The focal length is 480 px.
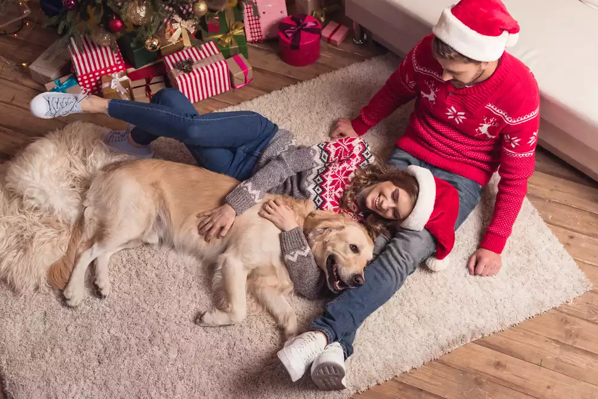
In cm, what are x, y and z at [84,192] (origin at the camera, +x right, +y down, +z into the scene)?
(-102, -3, 230)

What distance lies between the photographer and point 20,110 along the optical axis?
2.88m

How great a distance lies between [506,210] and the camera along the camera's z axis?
239 cm

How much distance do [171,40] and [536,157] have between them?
2273 millimetres

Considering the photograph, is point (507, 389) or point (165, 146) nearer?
point (507, 389)

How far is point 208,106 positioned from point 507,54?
1705 millimetres

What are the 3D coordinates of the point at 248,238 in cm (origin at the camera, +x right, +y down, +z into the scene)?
(-22, 17, 214)

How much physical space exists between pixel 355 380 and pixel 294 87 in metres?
1.80

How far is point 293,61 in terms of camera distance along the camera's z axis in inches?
125

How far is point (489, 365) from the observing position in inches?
86.3

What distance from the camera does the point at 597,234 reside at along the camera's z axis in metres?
2.58

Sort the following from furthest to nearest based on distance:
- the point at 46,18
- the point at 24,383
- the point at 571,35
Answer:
the point at 46,18
the point at 571,35
the point at 24,383

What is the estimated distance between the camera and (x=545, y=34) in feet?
8.30

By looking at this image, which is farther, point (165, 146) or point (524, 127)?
point (165, 146)

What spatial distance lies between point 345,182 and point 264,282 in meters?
0.59

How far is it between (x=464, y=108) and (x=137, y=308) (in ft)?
5.89

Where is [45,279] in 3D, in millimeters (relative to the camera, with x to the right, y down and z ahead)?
(-1160, 365, 2219)

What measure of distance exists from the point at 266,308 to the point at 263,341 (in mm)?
146

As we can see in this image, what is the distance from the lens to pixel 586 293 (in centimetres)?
240

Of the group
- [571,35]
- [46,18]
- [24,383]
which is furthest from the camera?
[46,18]

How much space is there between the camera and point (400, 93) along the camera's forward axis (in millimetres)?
2641

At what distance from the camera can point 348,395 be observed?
2078 millimetres

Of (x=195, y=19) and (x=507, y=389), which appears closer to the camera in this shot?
(x=507, y=389)
